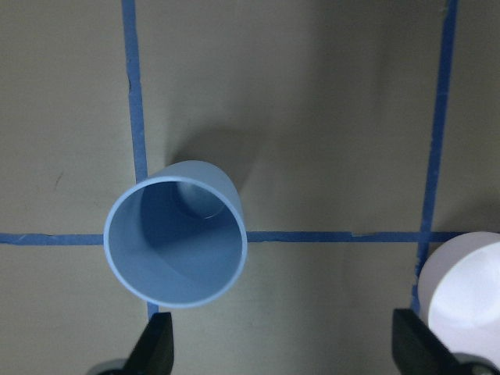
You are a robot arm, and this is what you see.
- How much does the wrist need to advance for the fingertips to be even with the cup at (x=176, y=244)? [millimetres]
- about 110 millimetres
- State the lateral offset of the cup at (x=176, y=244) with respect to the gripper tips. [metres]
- 0.070 metres left
